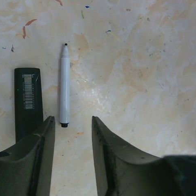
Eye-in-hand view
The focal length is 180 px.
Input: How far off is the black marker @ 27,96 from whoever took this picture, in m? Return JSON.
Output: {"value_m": 0.156}
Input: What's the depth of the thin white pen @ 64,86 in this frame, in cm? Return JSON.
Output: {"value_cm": 17.6}
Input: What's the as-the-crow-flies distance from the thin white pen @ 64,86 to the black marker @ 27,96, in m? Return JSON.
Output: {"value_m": 0.038}
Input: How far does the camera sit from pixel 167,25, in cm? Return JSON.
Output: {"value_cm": 22.7}
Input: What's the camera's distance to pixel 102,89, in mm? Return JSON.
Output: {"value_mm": 201}
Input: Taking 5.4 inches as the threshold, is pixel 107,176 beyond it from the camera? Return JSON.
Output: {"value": false}
